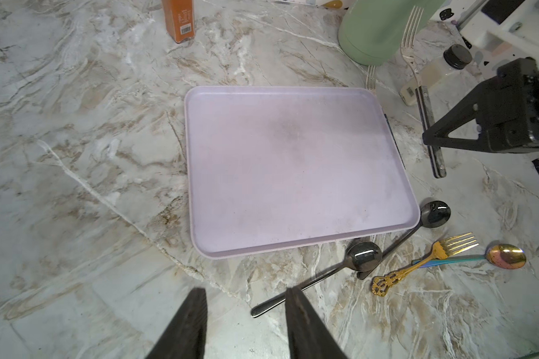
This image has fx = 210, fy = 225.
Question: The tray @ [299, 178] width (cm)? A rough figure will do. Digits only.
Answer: 27

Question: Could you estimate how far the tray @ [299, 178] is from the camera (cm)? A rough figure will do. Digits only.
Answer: 34

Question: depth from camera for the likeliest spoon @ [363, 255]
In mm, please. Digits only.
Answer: 302

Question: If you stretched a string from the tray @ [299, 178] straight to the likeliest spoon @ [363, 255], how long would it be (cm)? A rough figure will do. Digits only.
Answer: 14

